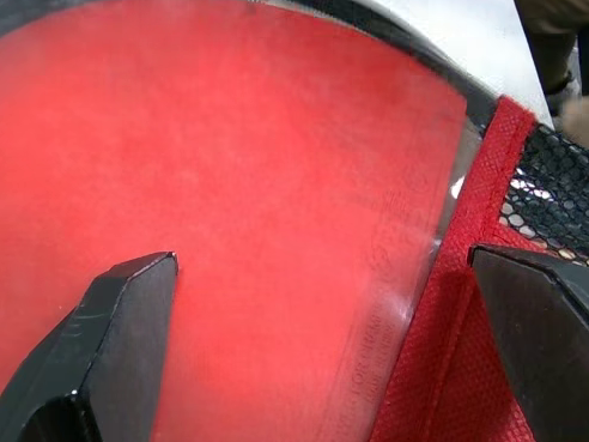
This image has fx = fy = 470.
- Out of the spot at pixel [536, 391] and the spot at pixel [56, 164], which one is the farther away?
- the spot at pixel [56, 164]
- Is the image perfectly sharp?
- No, the image looks somewhat soft and blurry.
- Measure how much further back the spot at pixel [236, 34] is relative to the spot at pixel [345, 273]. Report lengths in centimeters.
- about 3.4 cm
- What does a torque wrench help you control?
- It helps you control how much turning force is applied to a fastener.
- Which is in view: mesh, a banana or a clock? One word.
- Mesh
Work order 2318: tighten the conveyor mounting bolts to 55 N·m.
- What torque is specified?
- The specified torque is 55 N·m.
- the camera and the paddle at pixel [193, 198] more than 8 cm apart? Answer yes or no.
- yes
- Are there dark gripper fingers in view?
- Yes, two dark gripper fingers are visible at the lower edges.
